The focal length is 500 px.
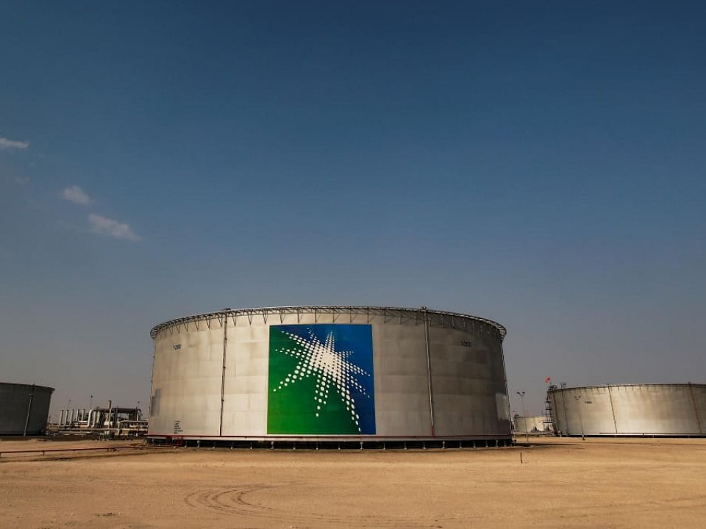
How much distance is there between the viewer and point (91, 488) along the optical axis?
1930 centimetres

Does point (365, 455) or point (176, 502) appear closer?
point (176, 502)

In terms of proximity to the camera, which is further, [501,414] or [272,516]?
[501,414]

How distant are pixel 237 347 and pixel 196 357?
551cm

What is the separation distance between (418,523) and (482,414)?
39.8m

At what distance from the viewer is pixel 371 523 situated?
1334 cm

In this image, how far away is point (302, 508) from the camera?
15.4 m

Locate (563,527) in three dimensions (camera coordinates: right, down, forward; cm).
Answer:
(534, 676, 1292)

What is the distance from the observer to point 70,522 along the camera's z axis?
12683mm

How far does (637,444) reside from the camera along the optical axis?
5996 centimetres

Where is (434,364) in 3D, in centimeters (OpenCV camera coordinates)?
(780, 990, 4852)

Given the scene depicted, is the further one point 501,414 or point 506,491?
point 501,414

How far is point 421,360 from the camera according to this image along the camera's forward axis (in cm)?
4795

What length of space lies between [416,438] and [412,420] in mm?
1568

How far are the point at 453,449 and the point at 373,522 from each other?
3550cm

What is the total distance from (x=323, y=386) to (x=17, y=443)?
4113 centimetres

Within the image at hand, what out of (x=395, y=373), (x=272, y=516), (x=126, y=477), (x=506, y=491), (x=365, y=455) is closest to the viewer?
(x=272, y=516)

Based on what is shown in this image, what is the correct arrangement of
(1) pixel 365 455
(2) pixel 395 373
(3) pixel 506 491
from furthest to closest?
(2) pixel 395 373 > (1) pixel 365 455 > (3) pixel 506 491

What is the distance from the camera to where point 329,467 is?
2920cm

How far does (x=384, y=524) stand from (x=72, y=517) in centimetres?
865

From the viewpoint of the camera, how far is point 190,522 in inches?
515

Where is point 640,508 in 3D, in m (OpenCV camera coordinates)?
(8.85, 7.60, 15.81)

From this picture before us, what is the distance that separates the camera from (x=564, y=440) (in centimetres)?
7436
